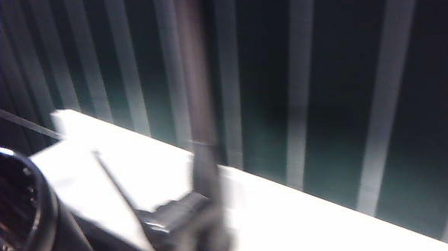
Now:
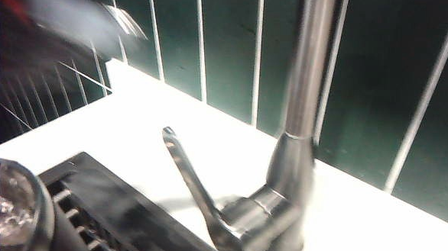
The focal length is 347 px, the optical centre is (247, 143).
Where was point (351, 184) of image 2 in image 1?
[268, 186]
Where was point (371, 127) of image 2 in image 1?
[271, 135]
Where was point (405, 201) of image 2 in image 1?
[309, 193]
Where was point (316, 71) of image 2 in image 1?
[206, 91]
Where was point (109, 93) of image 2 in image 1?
[64, 139]
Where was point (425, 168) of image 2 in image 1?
[315, 163]
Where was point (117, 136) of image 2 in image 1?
[71, 175]
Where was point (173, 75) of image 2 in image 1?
[117, 116]
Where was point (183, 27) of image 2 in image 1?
[120, 74]
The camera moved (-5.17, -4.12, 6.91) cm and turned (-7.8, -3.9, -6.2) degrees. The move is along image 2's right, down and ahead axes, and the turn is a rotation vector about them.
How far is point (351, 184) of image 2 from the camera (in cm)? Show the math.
Same point in image 1: (268, 186)
Lens distortion: small
With the camera's turn undone = (268, 186) rotated by (7.8, 3.9, 6.2) degrees = (289, 142)
Disparity in x = 289 − 351 = -62 px
Pixels from centre = 289 − 247 = 42 px
Depth = (focal length × move right − pixels from centre × move ahead) / disparity = (347 × (-5.17) − 42 × 6.91) / (-62) = (-1793.99 − 290.22) / (-62) = -2084.21 / (-62) = 33.6 cm
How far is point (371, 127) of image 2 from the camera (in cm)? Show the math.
Same point in image 1: (271, 135)
Lens distortion: small
With the camera's turn undone = (271, 135) rotated by (7.8, 3.9, 6.2) degrees = (299, 91)
Disparity in x = 299 − 371 = -72 px
Pixels from centre = 299 − 247 = 52 px
Depth = (focal length × move right − pixels from centre × move ahead) / disparity = (347 × (-5.17) − 52 × 6.91) / (-72) = (-1793.99 − 359.32) / (-72) = -2153.31 / (-72) = 29.9 cm
